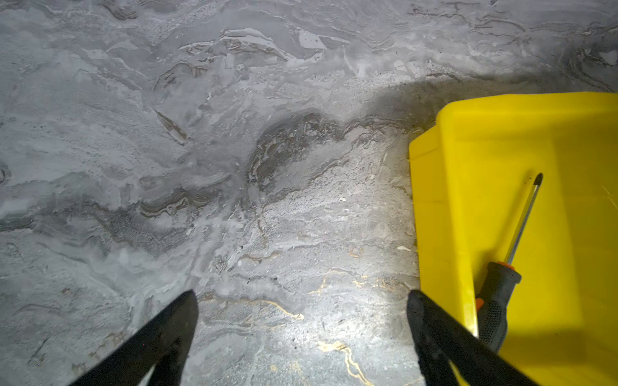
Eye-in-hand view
<question>How far is the screwdriver seen at x=503, y=278 laterally from where the fingertips are?
Options: 189 millimeters right | 189 millimeters left</question>
<answer>189 millimeters right</answer>
<question>How much further along its pointing direction must the tool tip go to reach the level of the screwdriver seen at x=503, y=278?
Options: 42 millimeters | 11 millimeters | 82 millimeters | 21 millimeters</question>
<answer>82 millimeters</answer>
